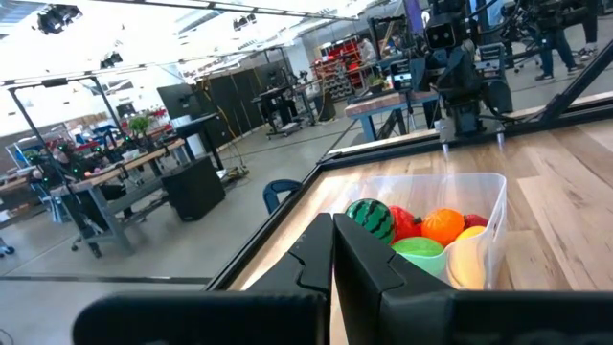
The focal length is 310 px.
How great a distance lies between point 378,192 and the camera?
1.766ft

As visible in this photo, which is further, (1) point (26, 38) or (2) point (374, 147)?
(1) point (26, 38)

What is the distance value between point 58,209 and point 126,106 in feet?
5.252

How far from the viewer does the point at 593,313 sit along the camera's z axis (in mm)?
36

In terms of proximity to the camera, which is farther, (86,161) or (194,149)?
(194,149)

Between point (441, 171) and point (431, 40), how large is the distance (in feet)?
0.775

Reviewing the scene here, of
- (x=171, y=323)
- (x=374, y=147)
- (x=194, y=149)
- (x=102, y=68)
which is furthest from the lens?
(x=102, y=68)

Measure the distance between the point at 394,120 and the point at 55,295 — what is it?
120.27 inches

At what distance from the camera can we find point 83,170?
2887 mm

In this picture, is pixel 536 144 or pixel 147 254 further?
pixel 147 254

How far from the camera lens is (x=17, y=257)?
3.772 metres

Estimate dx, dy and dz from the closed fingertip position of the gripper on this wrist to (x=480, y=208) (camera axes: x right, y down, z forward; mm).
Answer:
(205, 23, 277)

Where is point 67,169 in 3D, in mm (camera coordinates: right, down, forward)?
(-2241, -57, 2849)

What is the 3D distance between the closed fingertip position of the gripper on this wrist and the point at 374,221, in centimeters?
23.8

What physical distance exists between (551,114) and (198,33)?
518.3cm

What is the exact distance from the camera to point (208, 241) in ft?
8.537

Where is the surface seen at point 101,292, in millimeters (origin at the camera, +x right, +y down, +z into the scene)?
(-1578, 892, 2329)

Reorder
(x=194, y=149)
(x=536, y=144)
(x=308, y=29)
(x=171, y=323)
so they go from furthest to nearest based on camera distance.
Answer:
(x=308, y=29), (x=194, y=149), (x=536, y=144), (x=171, y=323)

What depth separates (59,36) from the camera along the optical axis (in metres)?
4.044

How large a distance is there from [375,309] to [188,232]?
3151 millimetres

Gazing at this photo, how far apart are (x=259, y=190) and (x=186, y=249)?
3.422 feet

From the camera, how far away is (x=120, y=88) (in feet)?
14.065

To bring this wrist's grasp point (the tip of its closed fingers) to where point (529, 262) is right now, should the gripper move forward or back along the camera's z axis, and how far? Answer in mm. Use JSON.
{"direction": "forward", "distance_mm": 203}

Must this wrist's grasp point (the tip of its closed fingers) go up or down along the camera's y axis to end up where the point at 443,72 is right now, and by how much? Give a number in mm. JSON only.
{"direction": "up", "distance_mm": 215}

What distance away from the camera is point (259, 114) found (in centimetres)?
541.5

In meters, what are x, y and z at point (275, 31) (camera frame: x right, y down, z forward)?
(-0.552, -2.369, 5.083)

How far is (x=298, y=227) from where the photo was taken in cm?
56.5
